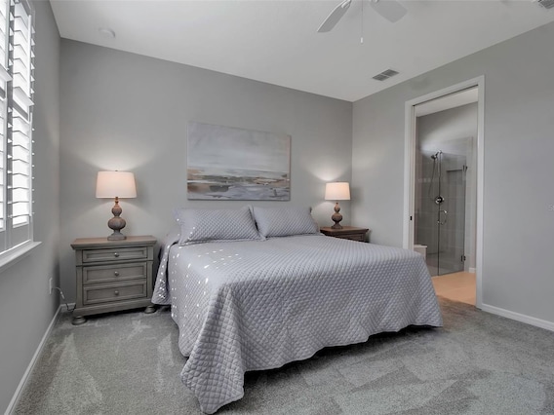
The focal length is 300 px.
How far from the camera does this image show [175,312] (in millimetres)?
2337

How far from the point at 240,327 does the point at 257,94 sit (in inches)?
119

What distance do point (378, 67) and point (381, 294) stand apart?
2579mm

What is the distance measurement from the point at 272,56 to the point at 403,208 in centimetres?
240

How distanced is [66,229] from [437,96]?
4.18 m

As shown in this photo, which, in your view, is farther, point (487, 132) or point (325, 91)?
point (325, 91)

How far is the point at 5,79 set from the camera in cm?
134

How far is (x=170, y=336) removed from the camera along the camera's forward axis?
231 cm

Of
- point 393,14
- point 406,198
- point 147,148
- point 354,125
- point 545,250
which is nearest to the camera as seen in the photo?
point 393,14

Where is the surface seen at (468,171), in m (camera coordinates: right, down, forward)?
(2.94, -0.55, 4.64)

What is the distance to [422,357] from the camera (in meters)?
2.05

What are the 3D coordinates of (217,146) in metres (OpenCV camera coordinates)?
(-0.70, -0.72, 3.53)

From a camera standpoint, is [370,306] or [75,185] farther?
[75,185]

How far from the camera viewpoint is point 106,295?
104 inches

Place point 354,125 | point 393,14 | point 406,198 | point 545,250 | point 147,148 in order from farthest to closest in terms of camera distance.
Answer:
point 354,125, point 406,198, point 147,148, point 545,250, point 393,14

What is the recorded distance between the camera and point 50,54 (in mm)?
2371

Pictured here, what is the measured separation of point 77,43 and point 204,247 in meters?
2.38

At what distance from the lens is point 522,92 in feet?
8.99

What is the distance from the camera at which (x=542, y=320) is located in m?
2.61

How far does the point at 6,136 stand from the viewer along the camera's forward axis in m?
1.35

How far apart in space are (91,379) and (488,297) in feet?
11.2

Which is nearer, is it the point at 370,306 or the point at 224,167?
the point at 370,306

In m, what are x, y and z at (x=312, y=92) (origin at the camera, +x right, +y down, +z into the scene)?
(0.49, -1.61, 4.17)
